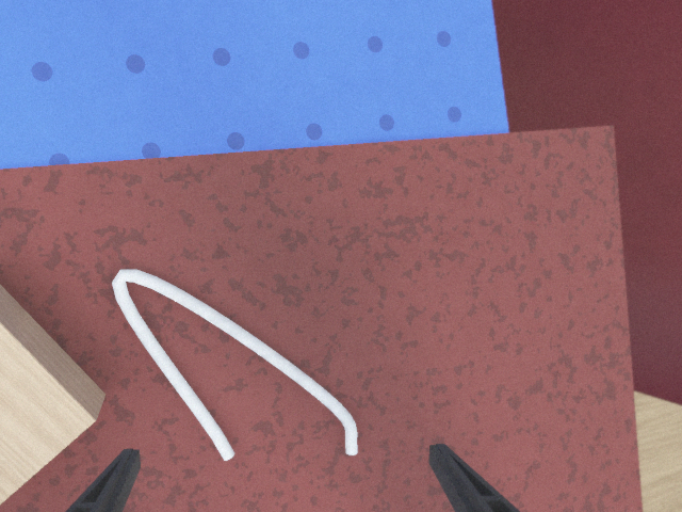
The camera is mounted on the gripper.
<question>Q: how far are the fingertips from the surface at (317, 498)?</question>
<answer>approx. 10.3 centimetres</answer>
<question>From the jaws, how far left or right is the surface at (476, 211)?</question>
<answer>right by 10.1 centimetres</answer>
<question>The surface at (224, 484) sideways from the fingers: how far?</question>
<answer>left by 2.5 centimetres</answer>
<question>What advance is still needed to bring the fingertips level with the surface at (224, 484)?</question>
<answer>approx. 6.5 centimetres</answer>
